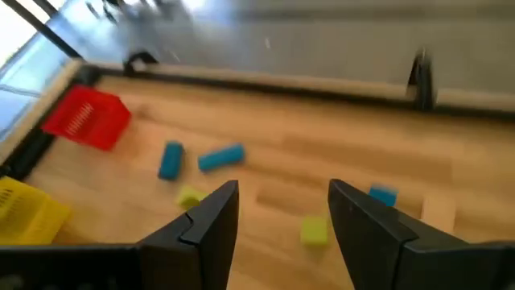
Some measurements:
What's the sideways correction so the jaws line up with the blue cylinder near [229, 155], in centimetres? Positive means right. -6.3
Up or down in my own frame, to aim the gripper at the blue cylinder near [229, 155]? down
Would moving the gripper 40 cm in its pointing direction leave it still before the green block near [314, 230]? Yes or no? no
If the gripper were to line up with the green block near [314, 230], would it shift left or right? right
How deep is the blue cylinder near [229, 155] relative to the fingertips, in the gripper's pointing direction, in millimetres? 283
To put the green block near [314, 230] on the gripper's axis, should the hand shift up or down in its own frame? down
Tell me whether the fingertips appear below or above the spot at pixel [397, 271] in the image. above
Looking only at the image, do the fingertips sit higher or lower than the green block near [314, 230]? higher
